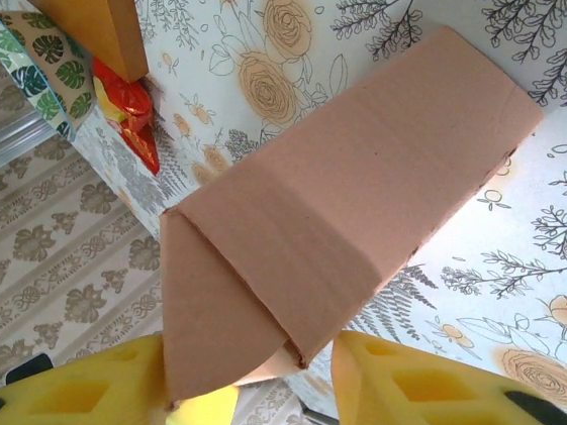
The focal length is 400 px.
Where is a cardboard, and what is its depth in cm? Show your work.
Location: (277, 251)
Edges: (278, 138), (379, 289)
Size in pixels = √((379 − 278)² + (289 − 138)²) = 182 px
Actual size ≈ 4.2 cm
Distance from the camera = focal length × actual size ÷ size in pixels = 400 × 4.2 ÷ 182 = 9.2 cm
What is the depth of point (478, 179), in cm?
10.2
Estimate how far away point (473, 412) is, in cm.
5.8
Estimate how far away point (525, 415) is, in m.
0.057
